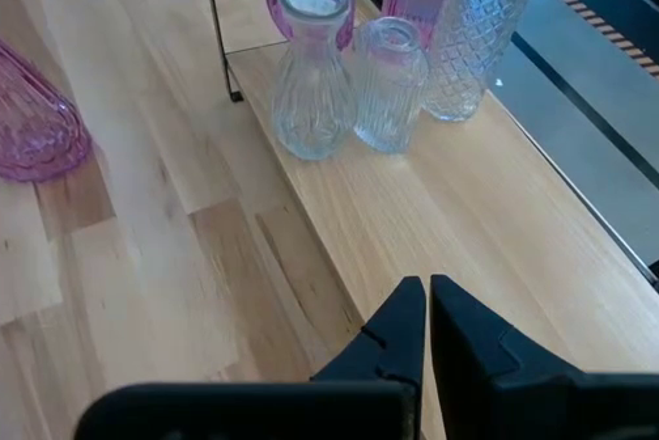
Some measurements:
Tell me the horizontal and vertical moves to align the end effector with the ribbed pink vase at column 21, row 127. [cm] Roughly is fine.
Answer:
left 26 cm / up 1 cm
Please estimate how far the ribbed pink vase at column 21, row 127 lies ahead of the gripper tips along its pointing axis. [cm] Roughly is fine.
Answer:
19 cm
